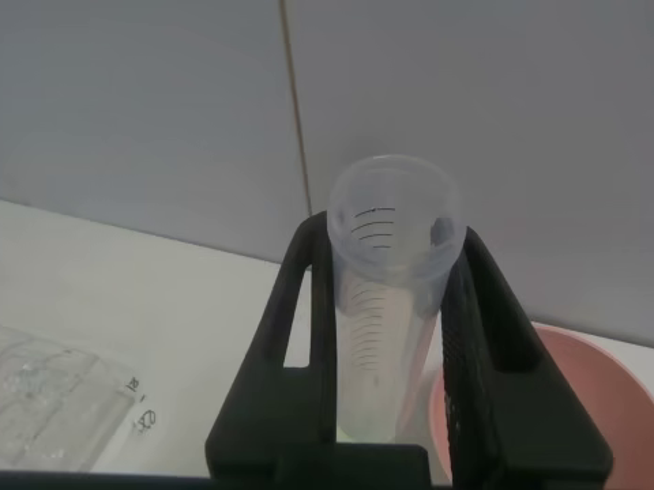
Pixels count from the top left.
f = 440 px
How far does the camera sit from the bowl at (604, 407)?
approximately 30.4 centimeters
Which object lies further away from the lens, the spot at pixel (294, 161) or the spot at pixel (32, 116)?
the spot at pixel (32, 116)
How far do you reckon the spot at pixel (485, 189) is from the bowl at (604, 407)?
approximately 17.9 centimeters
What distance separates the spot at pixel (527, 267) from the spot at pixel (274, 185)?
approximately 23.4 centimeters
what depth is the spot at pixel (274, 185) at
approximately 40.5 centimeters
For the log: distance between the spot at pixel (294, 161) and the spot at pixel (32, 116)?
approximately 28.5 centimeters
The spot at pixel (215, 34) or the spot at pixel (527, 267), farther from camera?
the spot at pixel (527, 267)
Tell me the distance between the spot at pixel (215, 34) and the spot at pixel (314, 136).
approximately 9.9 centimeters
